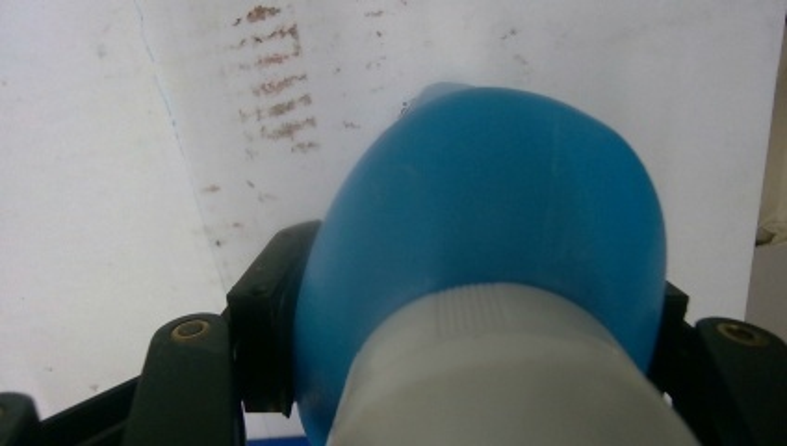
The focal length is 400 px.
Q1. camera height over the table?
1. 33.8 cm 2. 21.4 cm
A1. 2

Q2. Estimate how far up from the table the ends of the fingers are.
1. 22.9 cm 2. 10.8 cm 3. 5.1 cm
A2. 2

